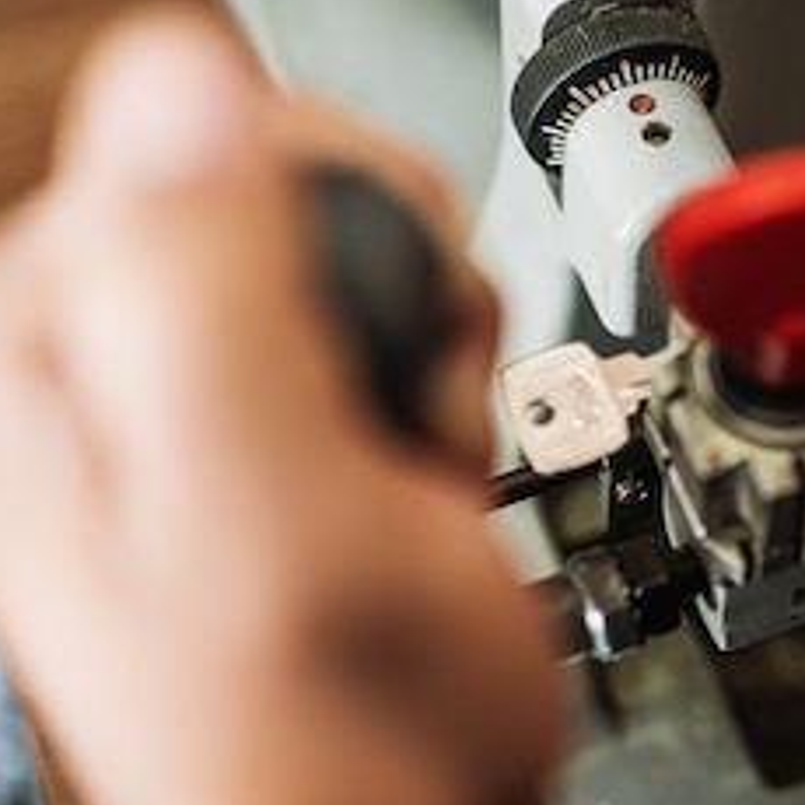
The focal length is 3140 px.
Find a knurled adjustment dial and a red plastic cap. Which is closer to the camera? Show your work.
Knurled adjustment dial: at (607, 71), depth: about 55.8 cm
Red plastic cap: at (796, 260), depth: about 45.6 cm
Comparison: 45.6 < 55.8
Closer: red plastic cap
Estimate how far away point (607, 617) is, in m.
0.54
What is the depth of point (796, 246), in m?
0.45
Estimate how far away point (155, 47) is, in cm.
42.5
